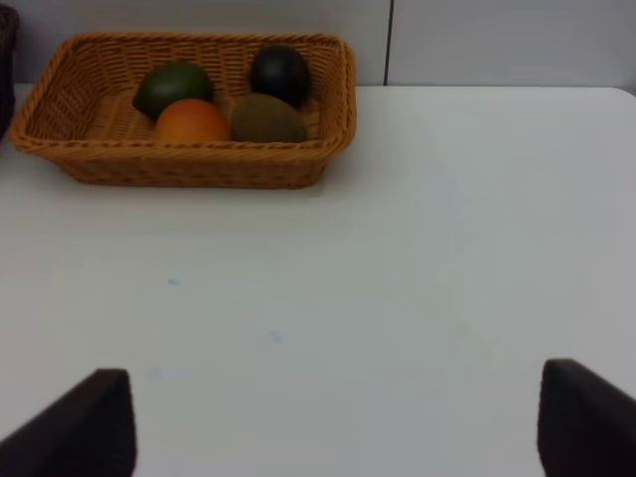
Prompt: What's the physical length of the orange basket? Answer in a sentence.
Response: At full length, the orange basket measures close to 26.7 centimeters.

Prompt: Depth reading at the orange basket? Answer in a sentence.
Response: The depth of the orange basket is 46.5 centimeters.

